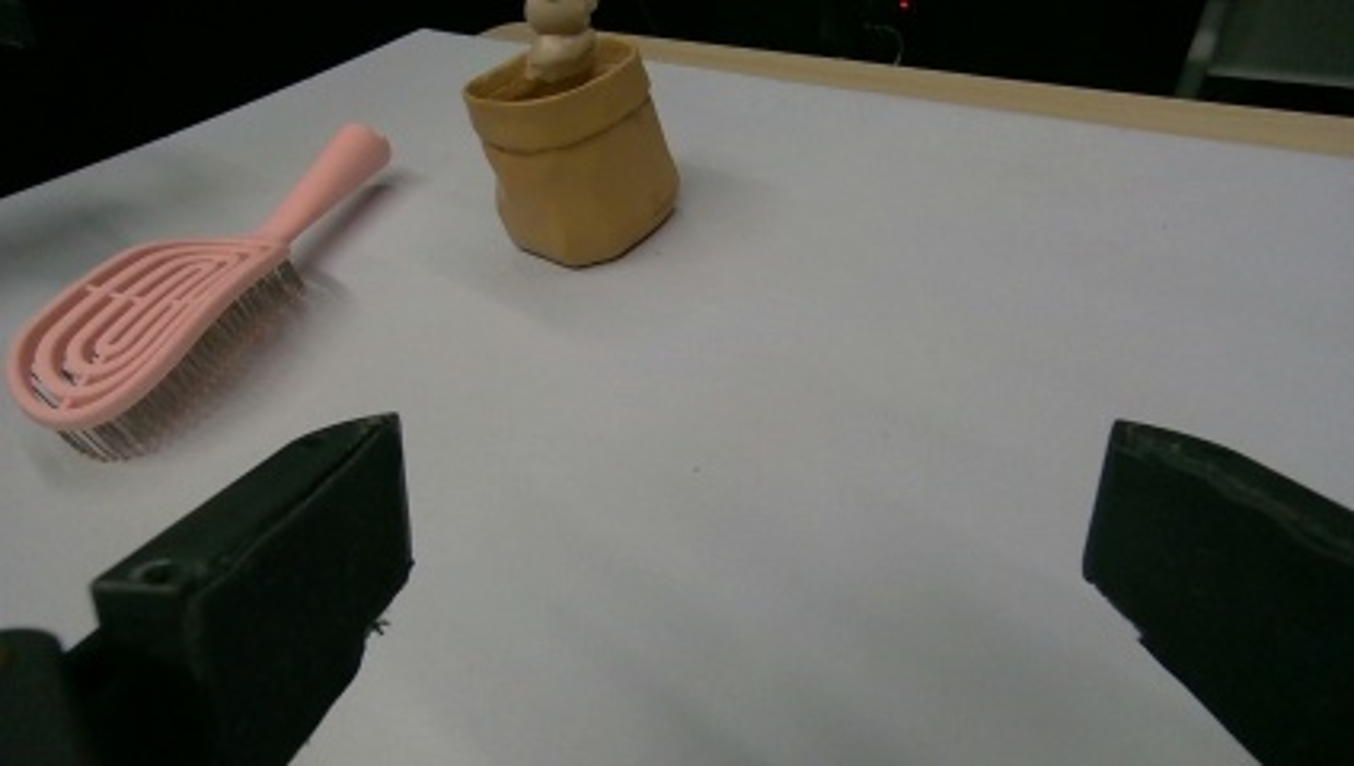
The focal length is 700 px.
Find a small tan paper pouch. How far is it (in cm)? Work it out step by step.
Position in the image: (576, 151)
Opposite edges: (557, 88), (608, 260)
Apparent size = sqrt((608 - 557)**2 + (260 - 88)**2) = 179 px
Real size ~ 7.5 cm
Depth = focal length * real size / apparent size = 700 * 7.5 / 179 = 29.3 cm
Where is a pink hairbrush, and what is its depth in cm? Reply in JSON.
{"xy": [151, 301], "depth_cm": 27.9}
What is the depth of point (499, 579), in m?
0.201
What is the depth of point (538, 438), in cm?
24.0
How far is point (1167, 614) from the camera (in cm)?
6.8
